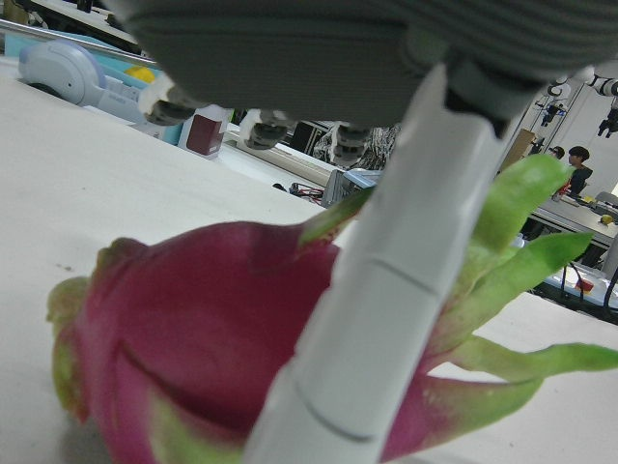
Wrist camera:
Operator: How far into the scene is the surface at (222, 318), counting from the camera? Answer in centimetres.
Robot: About 12.0 cm
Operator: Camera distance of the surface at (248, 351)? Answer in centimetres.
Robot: About 11.8 cm
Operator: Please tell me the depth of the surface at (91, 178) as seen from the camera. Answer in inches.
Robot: About 15.1 in
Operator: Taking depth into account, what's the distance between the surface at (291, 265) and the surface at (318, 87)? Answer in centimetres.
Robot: About 5.1 cm
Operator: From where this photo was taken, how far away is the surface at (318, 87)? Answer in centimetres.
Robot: About 9.2 cm
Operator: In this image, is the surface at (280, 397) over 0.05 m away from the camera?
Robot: Yep
